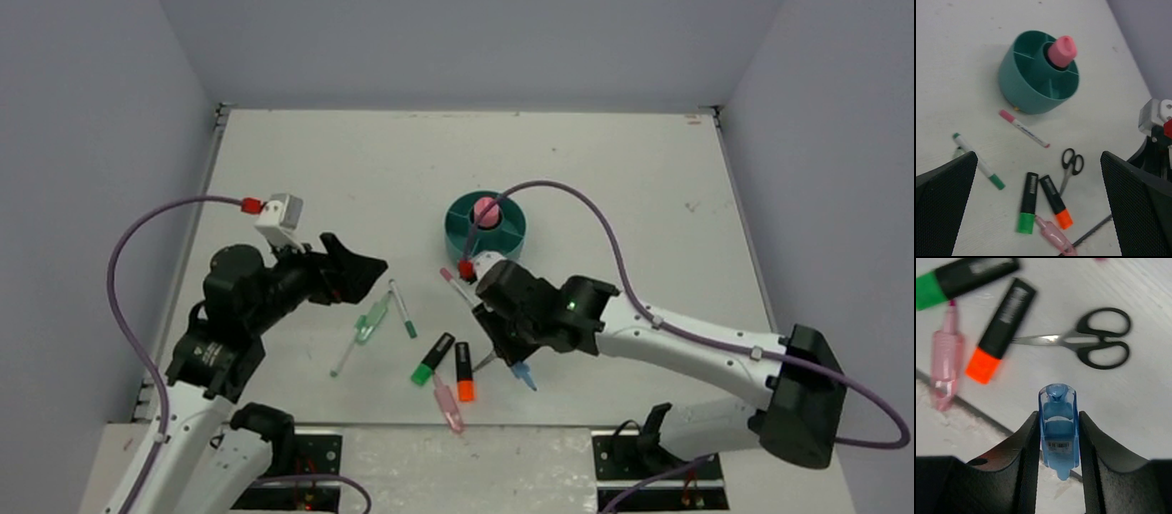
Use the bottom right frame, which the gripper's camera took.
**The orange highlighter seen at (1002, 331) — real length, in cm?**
10.5 cm

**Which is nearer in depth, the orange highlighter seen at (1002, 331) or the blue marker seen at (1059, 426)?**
the blue marker

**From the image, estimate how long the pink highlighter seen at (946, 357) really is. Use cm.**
11.2 cm

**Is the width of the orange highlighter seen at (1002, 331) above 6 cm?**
no

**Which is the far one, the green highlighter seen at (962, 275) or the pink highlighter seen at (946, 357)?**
the pink highlighter

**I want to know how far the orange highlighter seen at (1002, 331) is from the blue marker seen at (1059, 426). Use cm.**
12.3 cm

